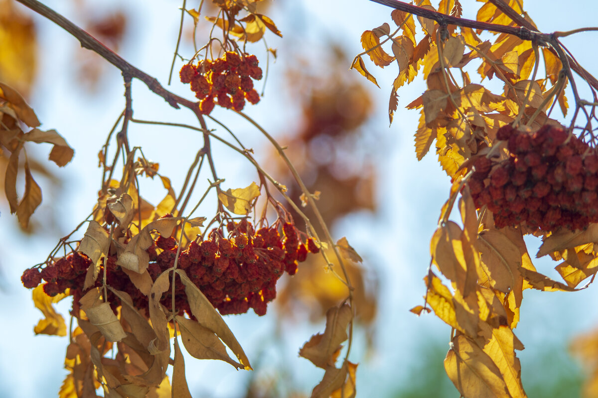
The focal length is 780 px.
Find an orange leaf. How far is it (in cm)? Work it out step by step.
Position in the image: (329, 338)
Opposite edges: (313, 363), (348, 305)
Apparent size = sqrt((348 - 313)^2 + (363 - 305)^2) = 68 px
True size: about 3.2 cm
Depth = focal length * true size / apparent size = 780 * 3.2 / 68 = 36.7 cm
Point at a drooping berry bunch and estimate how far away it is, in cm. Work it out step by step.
Position in the image: (203, 262)
Opposite edges: (23, 284), (317, 250)
Apparent size = sqrt((317 - 23)^2 + (284 - 250)^2) = 296 px
True size: about 13.5 cm
Depth = focal length * true size / apparent size = 780 * 13.5 / 296 = 35.6 cm
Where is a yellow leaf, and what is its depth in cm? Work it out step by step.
Position in the image: (212, 318)
Opposite edges: (176, 270), (250, 369)
Apparent size = sqrt((250 - 176)^2 + (369 - 270)^2) = 124 px
True size: about 5.3 cm
Depth = focal length * true size / apparent size = 780 * 5.3 / 124 = 33.3 cm
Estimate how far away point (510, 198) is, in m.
0.308
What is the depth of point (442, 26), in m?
0.337
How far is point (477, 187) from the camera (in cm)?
31.4
